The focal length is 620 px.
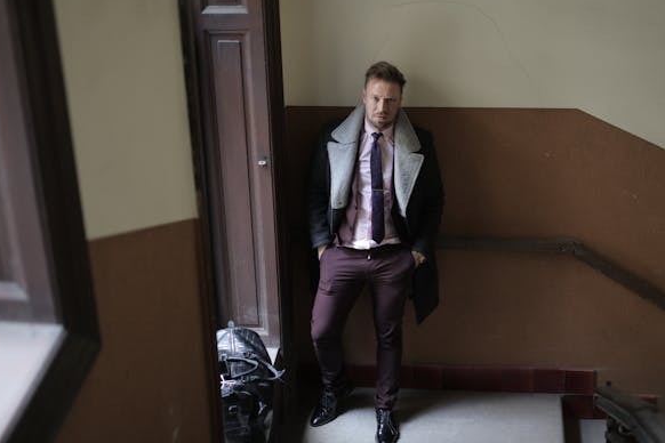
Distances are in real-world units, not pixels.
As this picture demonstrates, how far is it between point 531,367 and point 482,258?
61 cm

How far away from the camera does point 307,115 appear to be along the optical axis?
2.78 m

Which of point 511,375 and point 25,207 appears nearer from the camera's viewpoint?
point 25,207

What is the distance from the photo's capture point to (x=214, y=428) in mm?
1738

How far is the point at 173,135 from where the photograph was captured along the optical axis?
4.67 feet

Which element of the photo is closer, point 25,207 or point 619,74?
point 25,207

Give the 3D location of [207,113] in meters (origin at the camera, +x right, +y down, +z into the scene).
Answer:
(-0.50, -0.43, 2.46)

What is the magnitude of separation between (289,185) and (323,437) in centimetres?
112

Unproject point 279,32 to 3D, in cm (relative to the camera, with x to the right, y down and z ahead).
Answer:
(-21, -75, 244)

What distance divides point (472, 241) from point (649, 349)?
1008 mm

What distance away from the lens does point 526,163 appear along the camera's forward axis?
2.77 metres

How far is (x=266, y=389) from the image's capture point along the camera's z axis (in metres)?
2.31

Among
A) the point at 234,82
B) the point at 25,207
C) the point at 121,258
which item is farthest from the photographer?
the point at 234,82

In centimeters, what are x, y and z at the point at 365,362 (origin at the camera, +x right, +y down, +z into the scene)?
(16, 69, 309)

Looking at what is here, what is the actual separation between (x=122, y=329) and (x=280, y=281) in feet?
4.64

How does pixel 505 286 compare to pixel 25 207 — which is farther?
pixel 505 286

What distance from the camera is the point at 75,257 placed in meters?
1.06

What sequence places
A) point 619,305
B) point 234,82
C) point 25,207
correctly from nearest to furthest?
point 25,207 < point 234,82 < point 619,305

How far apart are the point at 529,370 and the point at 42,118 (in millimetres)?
2649

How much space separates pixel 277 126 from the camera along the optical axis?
2.53 metres

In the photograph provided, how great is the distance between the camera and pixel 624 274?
2.82 metres

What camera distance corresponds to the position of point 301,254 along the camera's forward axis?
2.95 meters

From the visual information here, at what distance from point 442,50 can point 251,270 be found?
1.25 m
